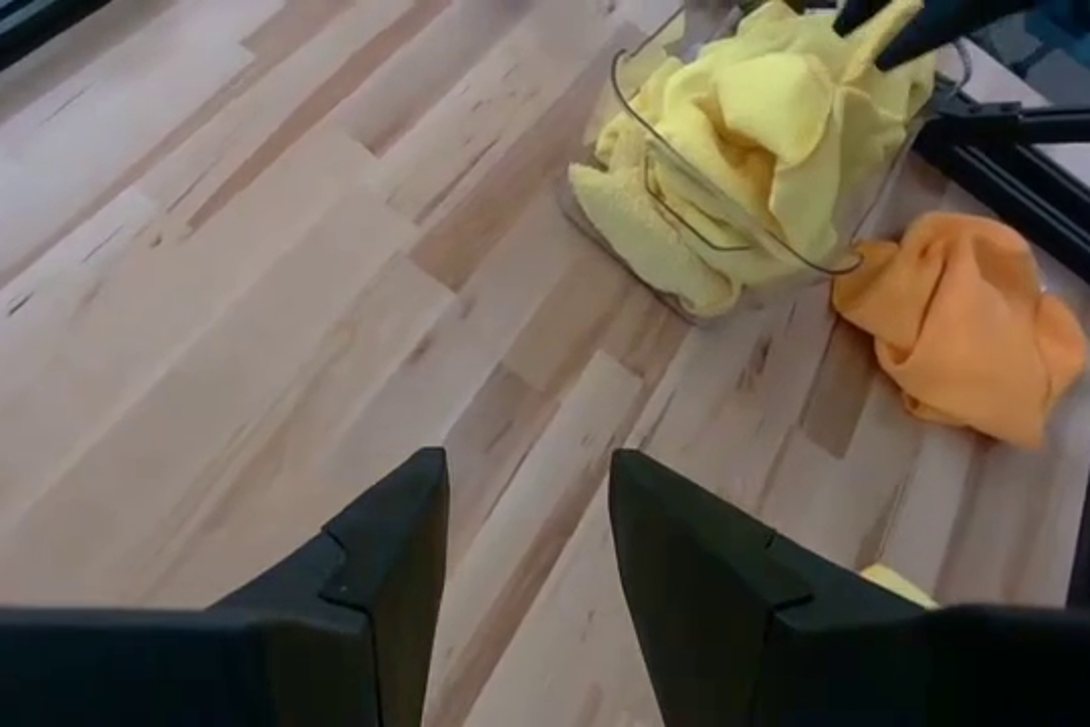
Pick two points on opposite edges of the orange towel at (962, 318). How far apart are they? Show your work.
Physical size: about 16.1 cm
Opposite edges: (904, 239), (1043, 429)
Size in pixels = sqrt((1043 - 904)^2 + (429 - 239)^2) = 235 px
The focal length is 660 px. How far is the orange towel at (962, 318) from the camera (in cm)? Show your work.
Distance = focal length * physical size / size in pixels = 660 * 16.1 / 235 = 45.2 cm
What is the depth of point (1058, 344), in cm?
49.1
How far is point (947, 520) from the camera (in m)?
0.435
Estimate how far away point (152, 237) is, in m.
0.354
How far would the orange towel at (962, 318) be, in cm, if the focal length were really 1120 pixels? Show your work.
Distance = focal length * physical size / size in pixels = 1120 * 16.1 / 235 = 76.7 cm
